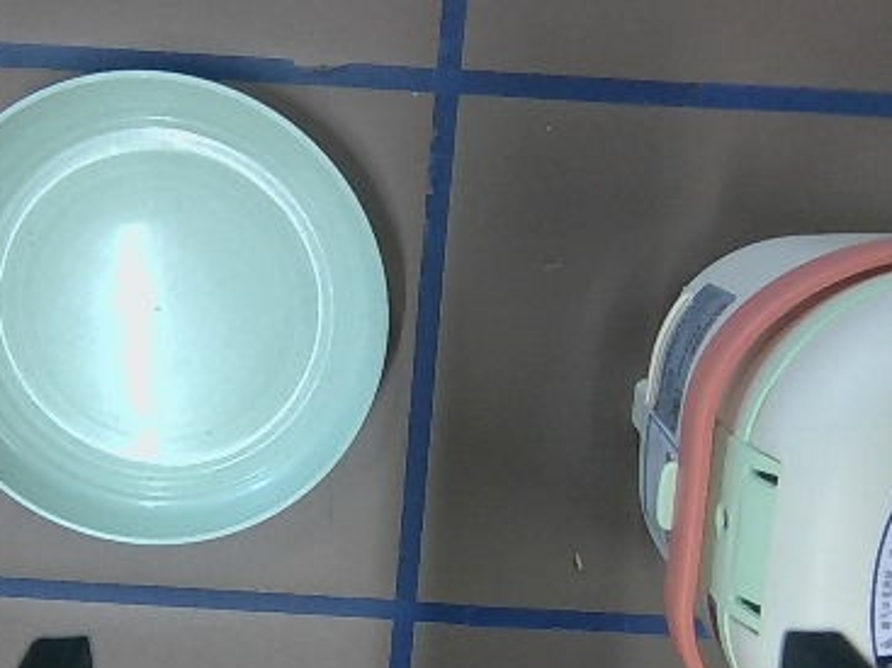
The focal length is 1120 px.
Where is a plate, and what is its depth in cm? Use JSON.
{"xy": [147, 285], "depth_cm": 48.8}
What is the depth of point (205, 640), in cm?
51.8
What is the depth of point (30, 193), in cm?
48.0
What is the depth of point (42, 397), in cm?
49.6
